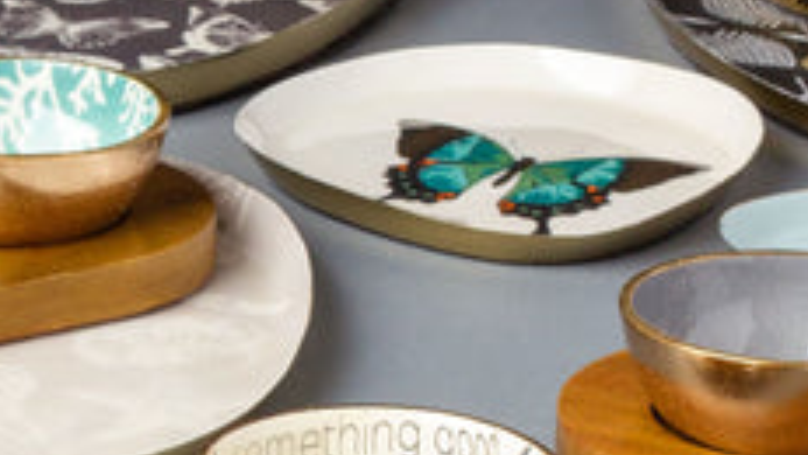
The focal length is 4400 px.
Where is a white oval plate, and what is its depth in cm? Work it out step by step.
Pixel: (501, 148)
Endpoints: (236, 127), (753, 148)
Size in the image = sqrt((753 - 236)^2 + (148 - 127)^2) = 517 px
Actual size: about 18.9 cm
Distance from the camera = focal length * actual size / size in the image = 4400 * 18.9 / 517 = 160.9 cm
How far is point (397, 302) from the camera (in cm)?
151.1
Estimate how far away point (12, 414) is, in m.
1.395
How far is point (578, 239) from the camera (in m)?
1.523
